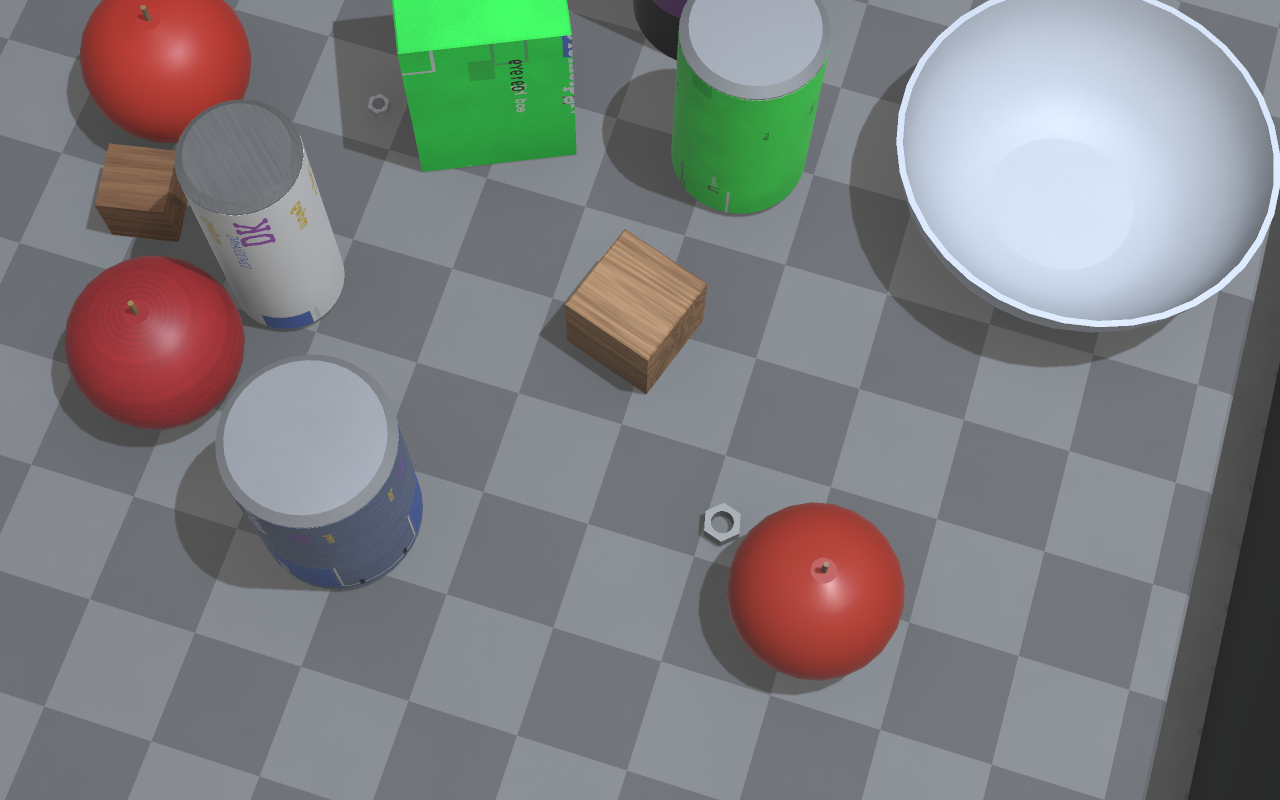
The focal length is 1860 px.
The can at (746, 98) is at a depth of 0.794 metres.
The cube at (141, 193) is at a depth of 0.870 metres.
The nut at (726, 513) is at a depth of 0.848 metres.
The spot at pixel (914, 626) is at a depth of 0.838 metres.
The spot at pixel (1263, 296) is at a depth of 1.647 metres.
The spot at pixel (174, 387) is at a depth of 0.811 metres.
